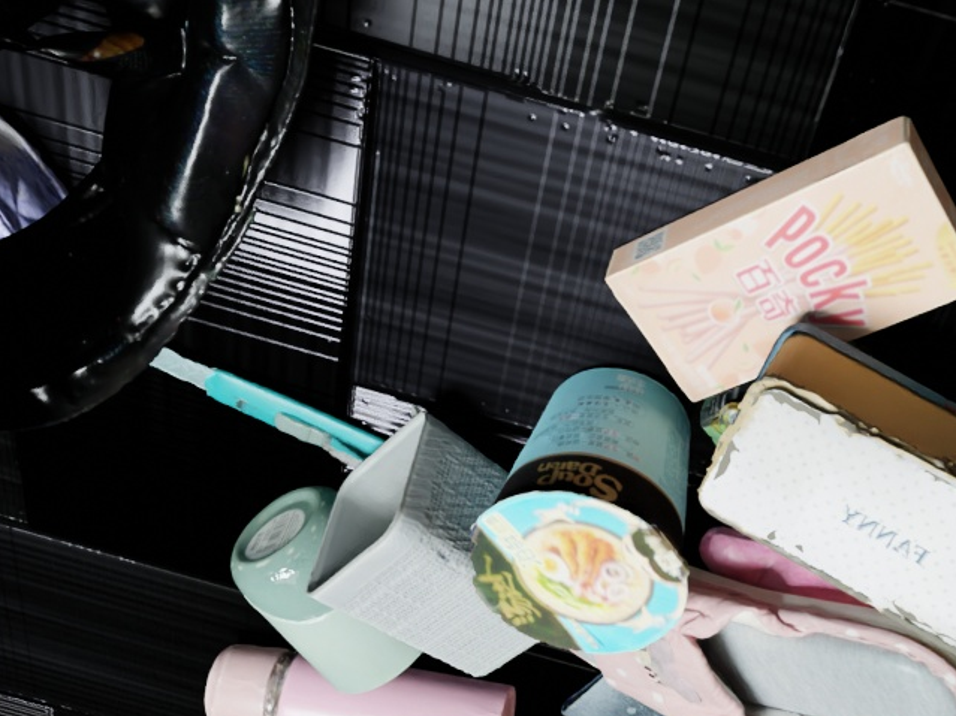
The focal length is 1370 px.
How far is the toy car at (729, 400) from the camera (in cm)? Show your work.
Edge pixels: (700, 428), (844, 342)
True size ≈ 8.4 cm
Apparent size = sqrt((844 - 700)^2 + (428 - 342)^2) = 168 px
Depth = focal length * true size / apparent size = 1370 * 8.4 / 168 = 68.5 cm
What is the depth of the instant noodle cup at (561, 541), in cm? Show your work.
Edge pixels: (588, 369), (588, 654)
True size ≈ 14.6 cm
Apparent size = 654 - 369 = 285 px
Depth = focal length * true size / apparent size = 1370 * 14.6 / 285 = 70.2 cm
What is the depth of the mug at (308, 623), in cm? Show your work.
Edge pixels: (268, 505), (368, 691)
True size ≈ 12.8 cm
Apparent size = sqrt((368 - 268)^2 + (691 - 505)^2) = 211 px
Depth = focal length * true size / apparent size = 1370 * 12.8 / 211 = 83.1 cm
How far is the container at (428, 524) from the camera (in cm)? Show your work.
Edge pixels: (323, 538), (534, 641)
True size ≈ 12.8 cm
Apparent size = sqrt((534 - 323)^2 + (641 - 538)^2) = 235 px
Depth = focal length * true size / apparent size = 1370 * 12.8 / 235 = 74.6 cm
